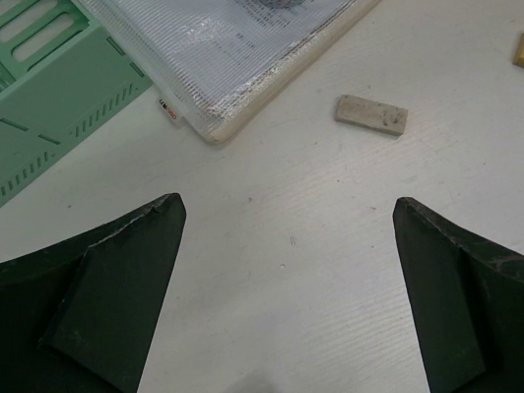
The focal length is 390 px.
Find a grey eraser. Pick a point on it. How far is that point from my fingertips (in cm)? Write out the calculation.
Where the fingertips would meet: pixel (286, 205), depth: about 14.9 cm
Grey eraser: pixel (371, 115), depth: about 30.2 cm
Forward = object depth - fingertip depth = 30.2 - 14.9 = 15.3 cm
Right of the fingertips: about 6.1 cm
Down from the fingertips: about -5.2 cm
Distance = sqrt(forward^2 + right^2 + down^2) = sqrt(15.3^2 + 6.1^2 + (-5.2)^2) = 17.3 cm
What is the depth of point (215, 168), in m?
0.30
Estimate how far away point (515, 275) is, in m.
0.07
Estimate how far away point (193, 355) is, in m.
0.27
